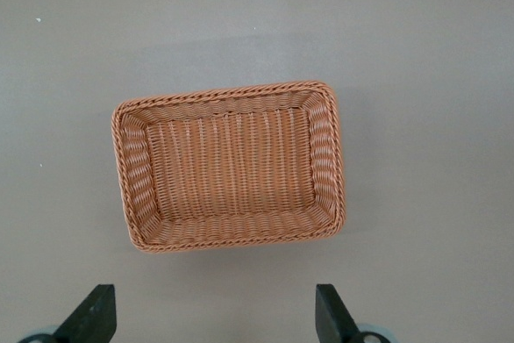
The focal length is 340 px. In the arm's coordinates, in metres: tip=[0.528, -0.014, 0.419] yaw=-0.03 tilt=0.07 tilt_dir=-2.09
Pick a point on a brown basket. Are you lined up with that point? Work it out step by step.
Brown basket: pixel (236, 166)
Where the gripper would land: (240, 162)
Offset right in the picture ≈ -0.007 m
Offset up in the picture ≈ -0.005 m
Picture right, in the arm's axes = (cos(yaw), sin(yaw)) = (cos(-0.03), sin(-0.03)) = (1.000, -0.030)
Picture up, in the arm's axes = (-sin(yaw), cos(yaw)) = (0.030, 1.000)
Move = offset right * picture right + offset up * picture up = -0.007 * (1.000, -0.030) + (-0.005) * (0.030, 1.000) = (-0.007, -0.005) m
New position = tip + move = (0.528, -0.014) + (-0.007, -0.005) = (0.521, -0.019) m
Distance to move = sqrt((-0.007)^2 + (-0.005)^2) = 0.009 m
Lined up (within 0.02 m)? 0.009 < 0.02, so yes
